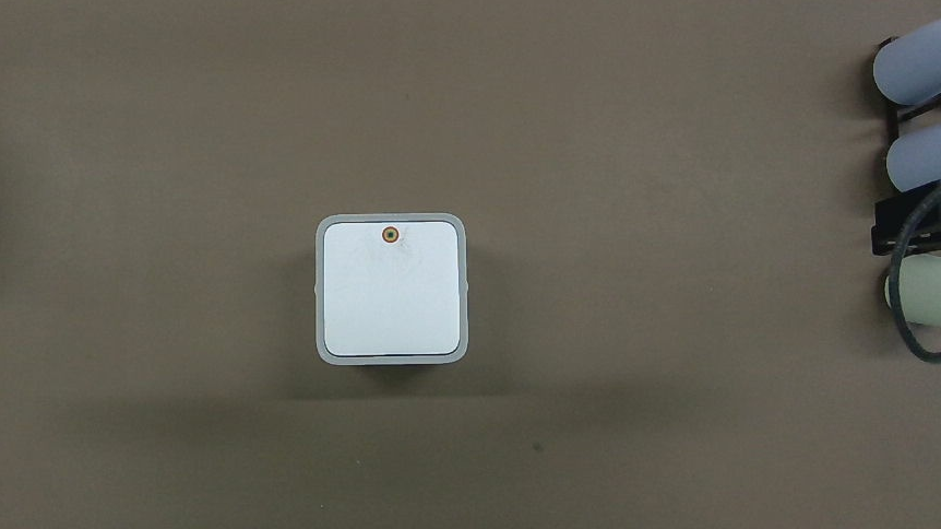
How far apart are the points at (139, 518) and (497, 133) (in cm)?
59.3
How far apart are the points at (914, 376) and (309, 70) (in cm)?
77.6
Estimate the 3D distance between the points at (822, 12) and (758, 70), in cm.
10.5
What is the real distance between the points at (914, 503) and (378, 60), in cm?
77.9
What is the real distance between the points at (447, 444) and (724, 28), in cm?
58.5
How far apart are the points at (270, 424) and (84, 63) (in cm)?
47.6
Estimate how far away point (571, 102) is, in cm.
88.0
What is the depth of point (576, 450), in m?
0.838
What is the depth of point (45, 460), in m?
0.829
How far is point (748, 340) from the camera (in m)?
0.845
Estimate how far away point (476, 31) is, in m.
0.888
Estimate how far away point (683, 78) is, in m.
0.882
